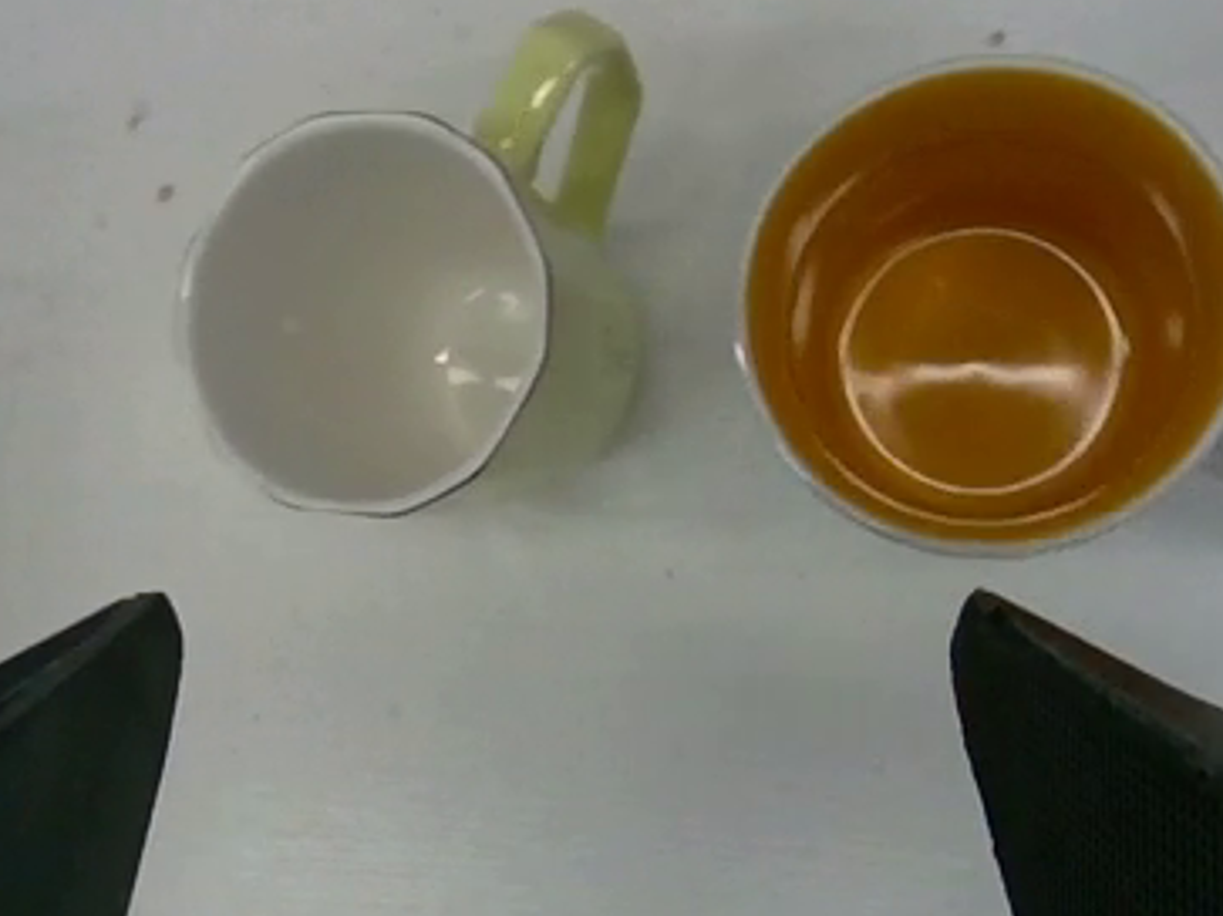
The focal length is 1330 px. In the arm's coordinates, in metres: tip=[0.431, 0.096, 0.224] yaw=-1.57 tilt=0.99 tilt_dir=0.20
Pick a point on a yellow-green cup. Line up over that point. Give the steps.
Yellow-green cup: pixel (365, 311)
Spot straight below the gripper: (807, 557)
Gap right in the picture ≈ -0.099 m
Gap up in the picture ≈ 0.062 m
Picture right, in the arm's axes = (cos(yaw), sin(yaw)) = (cos(-1.57), sin(-1.57)) = (0.001, -1.000)
Picture up, in the arm's axes = (-sin(yaw), cos(yaw)) = (1.000, 0.001)
Move = gap right × picture right + gap up × picture up = -0.099 × (0.001, -1.000) + 0.062 × (1.000, 0.001) = (0.062, 0.099) m
Goal = tip + move = (0.431, 0.096) + (0.062, 0.099) = (0.493, 0.195) m
Distance to move = √(0.062² + 0.099²) = 0.117 m
Already lined up (within 0.02 m)? 0.117 ≥ 0.02, so no
